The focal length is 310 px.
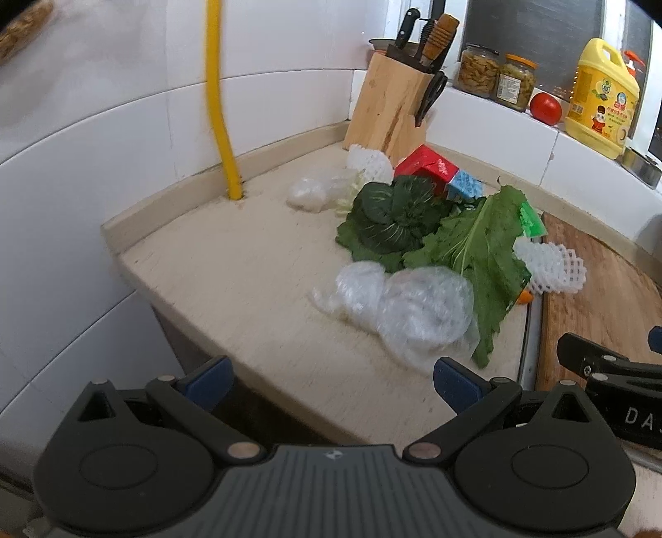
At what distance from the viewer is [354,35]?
49.8 centimetres

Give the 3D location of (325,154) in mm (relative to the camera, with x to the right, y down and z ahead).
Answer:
(-15, -257, 569)

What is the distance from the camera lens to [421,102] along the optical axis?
0.450m

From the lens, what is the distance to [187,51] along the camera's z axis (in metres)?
0.263

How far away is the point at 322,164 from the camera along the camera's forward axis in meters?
0.529

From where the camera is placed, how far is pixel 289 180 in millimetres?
468

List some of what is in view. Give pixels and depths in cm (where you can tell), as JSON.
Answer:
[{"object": "yellow pipe", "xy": [215, 111], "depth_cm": 33.8}, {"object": "red carton", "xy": [426, 166], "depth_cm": 32.5}, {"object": "green packet", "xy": [532, 222], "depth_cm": 25.9}, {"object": "beige counter", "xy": [232, 265], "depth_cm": 31.2}, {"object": "blue carton", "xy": [466, 186], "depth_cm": 34.5}, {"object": "crumpled clear plastic bag", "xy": [406, 311]}]

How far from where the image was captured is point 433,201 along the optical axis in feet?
1.125

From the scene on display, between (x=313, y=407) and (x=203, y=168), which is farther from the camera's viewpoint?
(x=203, y=168)

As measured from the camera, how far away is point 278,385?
8.68 inches

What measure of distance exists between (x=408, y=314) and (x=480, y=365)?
84 millimetres

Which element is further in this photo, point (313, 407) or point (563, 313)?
point (563, 313)

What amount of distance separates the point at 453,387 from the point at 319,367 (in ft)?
0.439

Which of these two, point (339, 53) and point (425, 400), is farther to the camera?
point (339, 53)

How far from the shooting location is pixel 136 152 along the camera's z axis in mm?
287

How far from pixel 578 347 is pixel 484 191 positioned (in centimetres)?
49.1

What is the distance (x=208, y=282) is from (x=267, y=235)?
3.84 inches

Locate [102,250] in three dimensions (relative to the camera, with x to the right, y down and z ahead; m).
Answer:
(-0.284, -0.043, 0.299)
